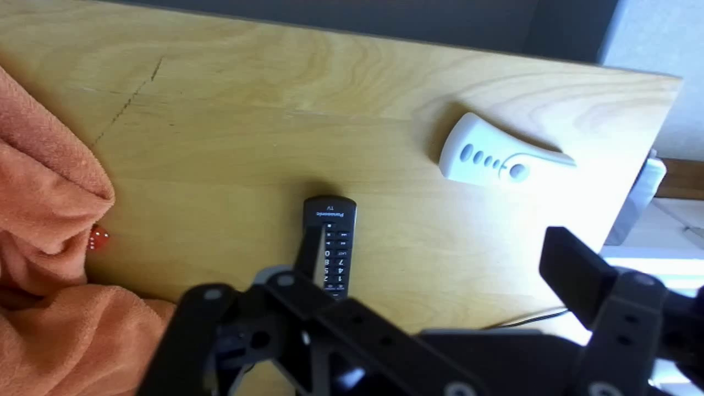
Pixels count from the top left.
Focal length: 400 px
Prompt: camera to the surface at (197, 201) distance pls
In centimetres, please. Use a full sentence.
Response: The surface at (197, 201) is at a depth of 39.0 centimetres.

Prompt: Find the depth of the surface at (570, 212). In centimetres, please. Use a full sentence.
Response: The estimated depth of the surface at (570, 212) from the camera is 44.5 centimetres.

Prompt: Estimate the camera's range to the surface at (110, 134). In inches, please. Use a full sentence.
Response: Measured from the camera, the surface at (110, 134) is 13.7 inches away.

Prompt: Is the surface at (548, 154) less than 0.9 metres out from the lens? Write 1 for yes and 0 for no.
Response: 1

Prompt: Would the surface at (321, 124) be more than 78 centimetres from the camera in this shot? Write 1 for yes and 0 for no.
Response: 0

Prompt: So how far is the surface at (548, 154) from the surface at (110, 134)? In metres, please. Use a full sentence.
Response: The real-world distance between the surface at (548, 154) and the surface at (110, 134) is approximately 0.402 metres.

